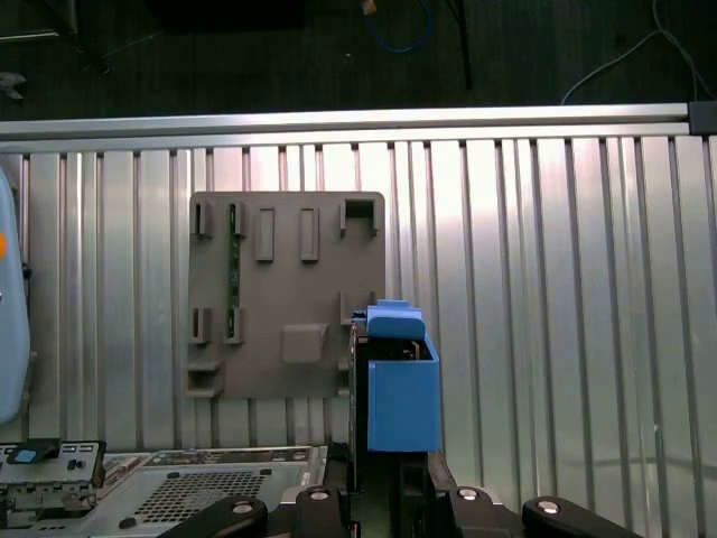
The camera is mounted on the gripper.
(1) The spot at pixel <401, 387> vs the fixture plate at pixel <285, 291>, which is nearer the lens? Return JSON.
Solution: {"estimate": "spot at pixel <401, 387>"}
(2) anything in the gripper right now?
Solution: Yes, it's holding a blue and black block-shaped part.
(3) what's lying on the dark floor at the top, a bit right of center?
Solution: A blue cable
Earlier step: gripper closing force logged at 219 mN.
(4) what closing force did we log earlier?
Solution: 219 mN
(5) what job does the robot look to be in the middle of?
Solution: Placing a part into a fixture
